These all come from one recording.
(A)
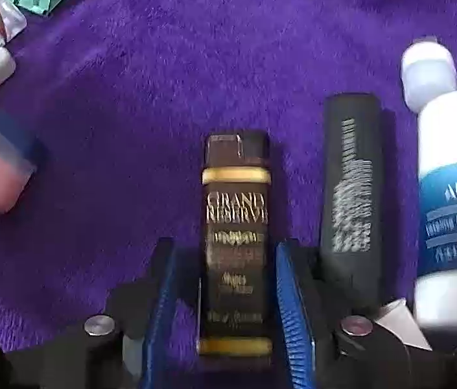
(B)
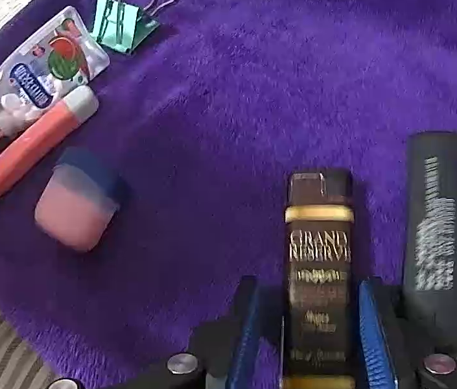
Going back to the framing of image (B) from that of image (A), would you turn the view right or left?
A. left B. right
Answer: A
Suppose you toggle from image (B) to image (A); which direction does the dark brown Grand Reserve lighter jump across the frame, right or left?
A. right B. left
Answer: B
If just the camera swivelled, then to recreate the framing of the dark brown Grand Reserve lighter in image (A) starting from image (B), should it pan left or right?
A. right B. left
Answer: A
